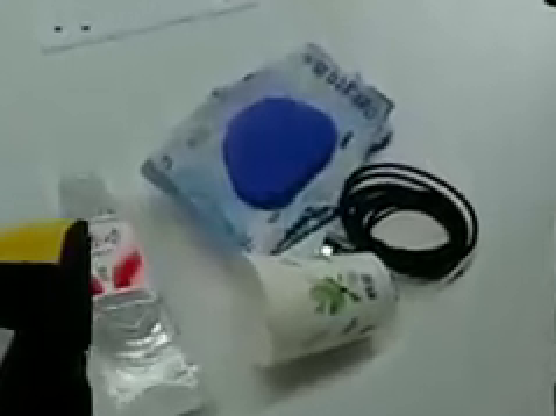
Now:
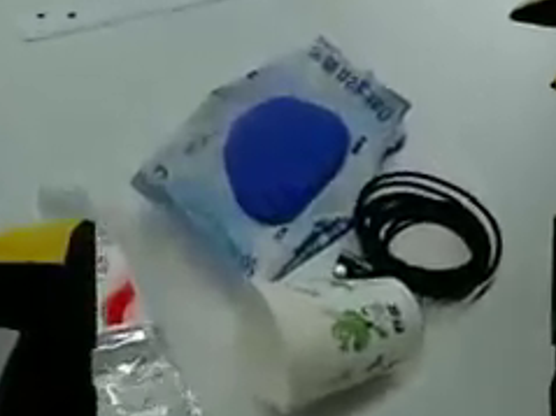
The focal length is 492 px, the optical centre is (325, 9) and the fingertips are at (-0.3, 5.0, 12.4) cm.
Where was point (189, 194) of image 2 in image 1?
[191, 182]
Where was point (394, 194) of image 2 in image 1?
[377, 184]
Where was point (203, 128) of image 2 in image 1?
[204, 125]
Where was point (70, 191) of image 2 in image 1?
[84, 178]
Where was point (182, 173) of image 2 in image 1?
[185, 163]
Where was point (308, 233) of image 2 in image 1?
[298, 218]
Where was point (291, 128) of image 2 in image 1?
[284, 126]
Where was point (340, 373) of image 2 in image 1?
[317, 333]
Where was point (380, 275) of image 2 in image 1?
[359, 251]
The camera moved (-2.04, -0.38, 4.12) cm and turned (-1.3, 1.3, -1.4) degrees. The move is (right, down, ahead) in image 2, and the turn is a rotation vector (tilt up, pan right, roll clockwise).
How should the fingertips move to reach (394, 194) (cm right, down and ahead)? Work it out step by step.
Same point in image 1: (377, 184)
Lens distortion: large, but it has little effect on this depth
With the camera's turn undone = (377, 184) rotated by (1.3, -1.3, 1.4) degrees = (361, 172)
Disparity in x = 361 - 394 = -33 px
Pixels from centre = 361 - 325 = 36 px
Depth = (focal length * move right - pixels from centre * move ahead) / disparity = (492 * (-2.04) - 36 * 4.12) / (-33) = (-1003.68 - 148.32) / (-33) = -1152 / (-33) = 34.9 cm
Right of the camera: about 5.2 cm
Down from the camera: about 13.8 cm
From the fingertips = (right, down, depth) - fingertips = (5.2, 13.8, 34.9) - (-0.3, 5.0, 12.4) = (5.5, 8.8, 22.5) cm
Between the fingers? no
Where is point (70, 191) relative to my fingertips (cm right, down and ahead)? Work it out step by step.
Same point in image 1: (84, 178)
Lens distortion: too large to triangulate
Depth: about 24.5 cm
Right of the camera: about -14.8 cm
Down from the camera: about 10.6 cm
From the fingertips = (right, down, depth) - fingertips = (-14.8, 10.6, 24.5) - (-0.3, 5.0, 12.4) = (-14.5, 5.6, 12.1) cm
Between the fingers? no
